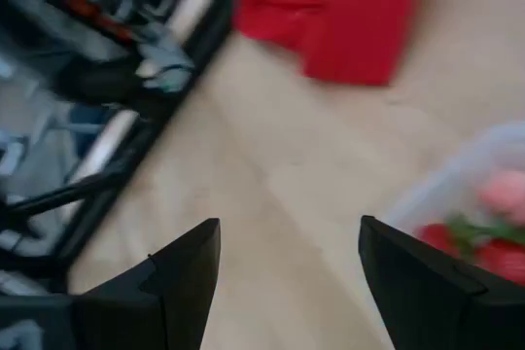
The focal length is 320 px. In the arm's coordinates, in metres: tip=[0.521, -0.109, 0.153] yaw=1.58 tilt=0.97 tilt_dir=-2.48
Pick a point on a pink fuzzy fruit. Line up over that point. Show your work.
Pink fuzzy fruit: pixel (512, 193)
Where the gripper would land: (418, 261)
Gap right in the picture: about 0.061 m
Gap up in the picture: about 0.031 m
Picture right, in the arm's axes = (cos(yaw), sin(yaw)) = (cos(1.58), sin(1.58)) = (-0.009, 1.000)
Picture up, in the arm's axes = (-sin(yaw), cos(yaw)) = (-1.000, -0.009)
Move = gap right * picture right + gap up * picture up = 0.061 * (-0.009, 1.000) + 0.031 * (-1.000, -0.009) = (-0.032, 0.061) m
Target = tip + move = (0.521, -0.109) + (-0.032, 0.061) = (0.489, -0.048) m
Distance to move = sqrt((-0.032)^2 + 0.061^2) = 0.069 m
Lined up before the move (within 0.02 m)? 0.069 >= 0.02, so no
